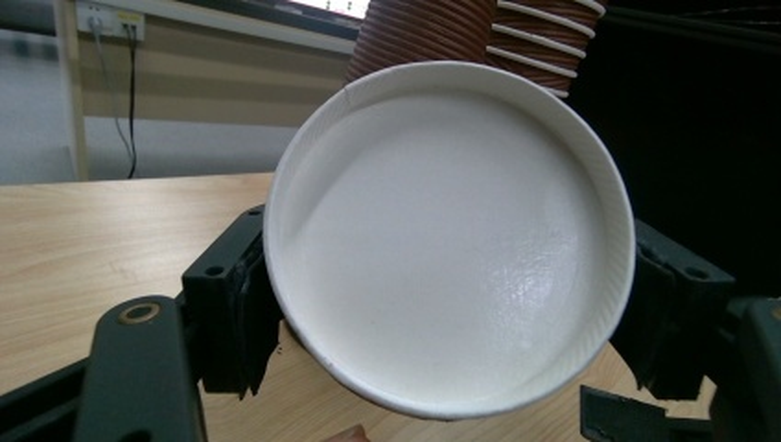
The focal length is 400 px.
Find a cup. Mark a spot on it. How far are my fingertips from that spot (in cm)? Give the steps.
Where the fingertips would meet: at (424, 247), depth: about 11.4 cm
Cup: at (450, 240), depth: about 8.6 cm
Forward = object depth - fingertip depth = 8.6 - 11.4 = -2.8 cm
Right of the fingertips: about 0.3 cm
Down from the fingertips: about -0.3 cm
Distance = sqrt(forward^2 + right^2 + down^2) = sqrt((-2.8)^2 + 0.3^2 + (-0.3)^2) = 2.8 cm
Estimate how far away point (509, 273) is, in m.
0.085
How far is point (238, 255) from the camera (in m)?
0.074
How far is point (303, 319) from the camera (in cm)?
7.7
